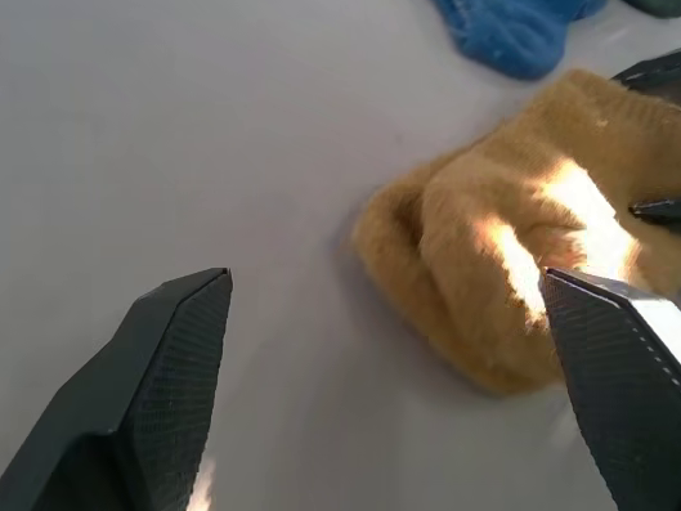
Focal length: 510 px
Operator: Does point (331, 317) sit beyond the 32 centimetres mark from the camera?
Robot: no
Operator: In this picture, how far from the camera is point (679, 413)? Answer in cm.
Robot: approx. 6.4 centimetres
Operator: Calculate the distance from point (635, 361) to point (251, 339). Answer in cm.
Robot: approx. 8.9 centimetres
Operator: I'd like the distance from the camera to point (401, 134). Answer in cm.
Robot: approx. 19.4 centimetres
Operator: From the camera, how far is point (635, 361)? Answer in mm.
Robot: approx. 72 millimetres
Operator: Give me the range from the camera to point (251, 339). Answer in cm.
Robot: approx. 13.2 centimetres
